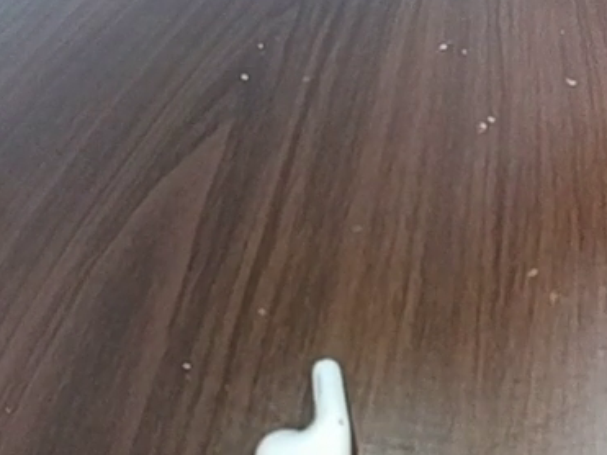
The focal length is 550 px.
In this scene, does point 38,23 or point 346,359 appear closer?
point 346,359

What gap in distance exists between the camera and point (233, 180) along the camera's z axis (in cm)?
16.6

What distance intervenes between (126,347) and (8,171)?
10.7 cm

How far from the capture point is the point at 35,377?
0.132 metres

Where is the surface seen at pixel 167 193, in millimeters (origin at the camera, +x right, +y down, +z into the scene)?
(-42, -11, 167)

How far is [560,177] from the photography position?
0.146 metres

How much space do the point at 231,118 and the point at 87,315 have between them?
0.083 metres

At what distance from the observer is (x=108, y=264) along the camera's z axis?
0.153m

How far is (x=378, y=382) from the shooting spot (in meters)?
0.116

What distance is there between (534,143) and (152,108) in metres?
0.135

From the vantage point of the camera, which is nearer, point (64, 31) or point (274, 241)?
point (274, 241)

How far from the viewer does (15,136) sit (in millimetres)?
210

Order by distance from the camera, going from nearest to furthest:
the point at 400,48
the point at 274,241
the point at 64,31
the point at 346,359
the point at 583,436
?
the point at 583,436 < the point at 346,359 < the point at 274,241 < the point at 400,48 < the point at 64,31

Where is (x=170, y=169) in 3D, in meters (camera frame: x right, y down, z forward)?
(-0.043, -0.019, 0.175)

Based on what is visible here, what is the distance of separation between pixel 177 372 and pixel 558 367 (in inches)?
3.49

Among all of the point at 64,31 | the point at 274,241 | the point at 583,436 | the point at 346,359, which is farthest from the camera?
the point at 64,31

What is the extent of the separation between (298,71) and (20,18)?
21.9cm

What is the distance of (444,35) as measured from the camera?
7.98 inches

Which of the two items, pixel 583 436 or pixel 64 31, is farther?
pixel 64 31

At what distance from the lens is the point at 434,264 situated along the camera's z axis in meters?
0.134

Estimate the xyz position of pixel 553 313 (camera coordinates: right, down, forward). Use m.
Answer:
(0.059, 0.020, 0.119)

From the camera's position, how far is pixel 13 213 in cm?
17.7
